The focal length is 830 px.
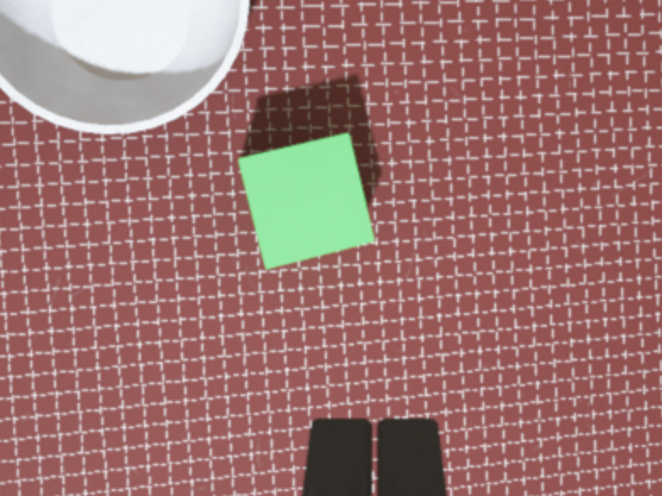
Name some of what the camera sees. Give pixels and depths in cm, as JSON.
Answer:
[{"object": "cube", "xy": [305, 200], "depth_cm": 32.2}]

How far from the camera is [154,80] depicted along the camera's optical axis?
34.8cm

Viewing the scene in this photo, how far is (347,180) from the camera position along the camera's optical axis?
0.323 meters

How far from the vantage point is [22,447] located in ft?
1.182

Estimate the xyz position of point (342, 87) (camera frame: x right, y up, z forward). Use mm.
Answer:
(5, 71, 363)

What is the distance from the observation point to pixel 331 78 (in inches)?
14.27

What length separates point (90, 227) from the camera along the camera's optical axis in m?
0.356

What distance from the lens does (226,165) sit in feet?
1.182

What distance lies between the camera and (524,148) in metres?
0.374

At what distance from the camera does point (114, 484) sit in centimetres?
36.5
